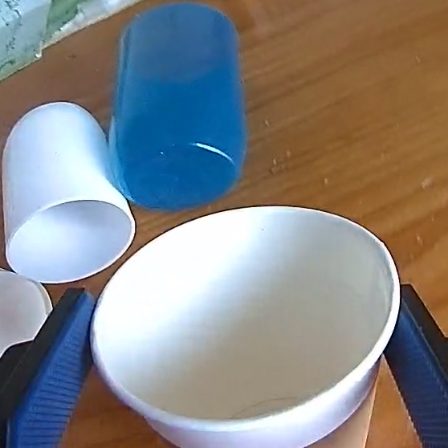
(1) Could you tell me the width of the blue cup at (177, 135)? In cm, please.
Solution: Somewhere near 6.4 centimeters.
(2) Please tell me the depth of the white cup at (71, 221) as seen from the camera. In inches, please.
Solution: The depth is 9.1 inches.
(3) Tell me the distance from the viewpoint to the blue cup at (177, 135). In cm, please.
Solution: About 21.7 centimeters.
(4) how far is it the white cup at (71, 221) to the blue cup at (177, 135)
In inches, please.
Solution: Roughly 2.8 inches in a straight line.
